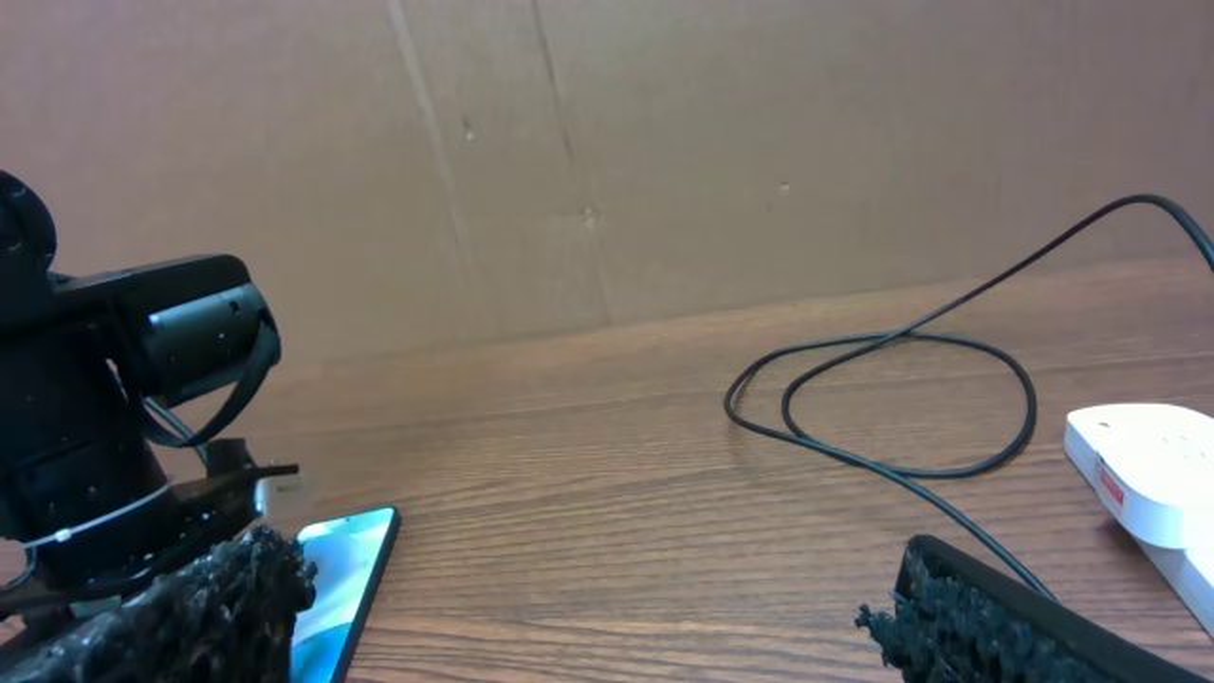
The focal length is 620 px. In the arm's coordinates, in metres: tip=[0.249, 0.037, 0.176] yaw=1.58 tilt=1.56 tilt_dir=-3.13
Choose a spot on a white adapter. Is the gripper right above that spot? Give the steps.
White adapter: at (1140, 444)
Going straight down, the gripper lands: below the image
Gap right in the image ≈ 0.227 m
Gap up in the image ≈ 0.171 m
Image right, in the arm's axes = (cos(yaw), sin(yaw)) = (cos(1.58), sin(1.58)) = (-0.009, 1.000)
Image up, in the arm's axes = (-sin(yaw), cos(yaw)) = (-1.000, -0.009)
Move = gap right · image right + gap up · image up = 0.227 · (-0.009, 1.000) + 0.171 · (-1.000, -0.009) = (-0.173, 0.225) m
New position = tip + move = (0.249, 0.037) + (-0.173, 0.225) = (0.076, 0.262) m
Distance to move = √((-0.173)² + 0.225²) = 0.284 m
Lined up (within 0.02 m)? 0.284 ≥ 0.02, so no
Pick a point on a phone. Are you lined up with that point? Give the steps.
Phone: at (348, 541)
Going straight down, the gripper lands: below the image
Gap right in the image ≈ -0.219 m
Gap up in the image ≈ 0.242 m
Image right, in the arm's axes = (cos(yaw), sin(yaw)) = (cos(1.58), sin(1.58)) = (-0.009, 1.000)
Image up, in the arm's axes = (-sin(yaw), cos(yaw)) = (-1.000, -0.009)
Move = gap right · image right + gap up · image up = -0.219 · (-0.009, 1.000) + 0.242 · (-1.000, -0.009) = (-0.240, -0.221) m
New position = tip + move = (0.249, 0.037) + (-0.240, -0.221) = (0.009, -0.184) m
Distance to move = √((-0.240)² + (-0.221)²) = 0.326 m
Lined up (within 0.02 m)? 0.326 ≥ 0.02, so no
